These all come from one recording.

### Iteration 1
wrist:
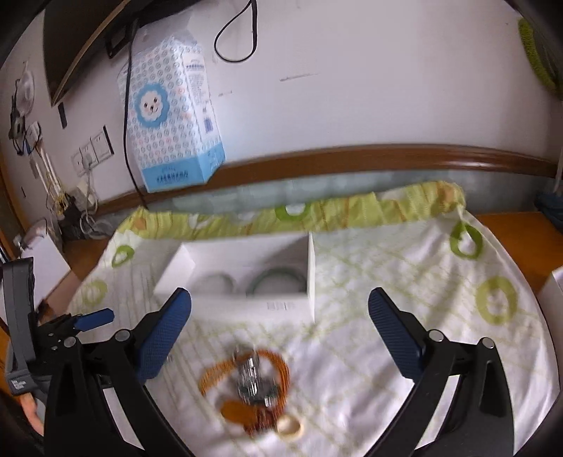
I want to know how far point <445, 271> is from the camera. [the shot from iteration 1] 20.4 centimetres
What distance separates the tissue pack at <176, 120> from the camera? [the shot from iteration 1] 27.4 centimetres

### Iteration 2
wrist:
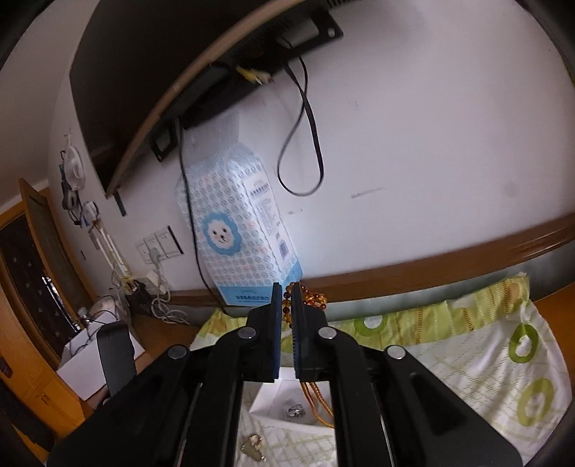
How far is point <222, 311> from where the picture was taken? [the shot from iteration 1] 21.3 centimetres

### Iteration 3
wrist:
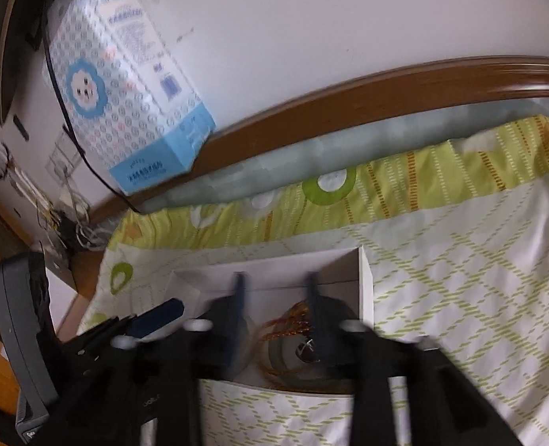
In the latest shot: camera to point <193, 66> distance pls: 23.1 centimetres
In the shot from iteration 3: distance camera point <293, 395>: 14.2 centimetres
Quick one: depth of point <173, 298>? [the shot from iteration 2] 63.2 centimetres
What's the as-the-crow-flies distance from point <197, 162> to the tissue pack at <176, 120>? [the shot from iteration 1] 7.9 centimetres
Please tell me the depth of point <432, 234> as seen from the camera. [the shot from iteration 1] 25.7 centimetres
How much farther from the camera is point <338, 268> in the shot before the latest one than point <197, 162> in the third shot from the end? 7.3 centimetres
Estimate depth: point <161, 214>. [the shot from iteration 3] 38.2 centimetres
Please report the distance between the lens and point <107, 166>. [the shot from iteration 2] 41.5 centimetres
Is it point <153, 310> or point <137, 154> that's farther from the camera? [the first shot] point <137, 154>
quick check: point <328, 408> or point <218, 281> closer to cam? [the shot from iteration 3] point <328, 408>
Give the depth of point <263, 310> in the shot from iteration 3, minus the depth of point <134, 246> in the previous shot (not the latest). -46.2 centimetres
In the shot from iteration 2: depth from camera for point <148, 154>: 44.9 centimetres
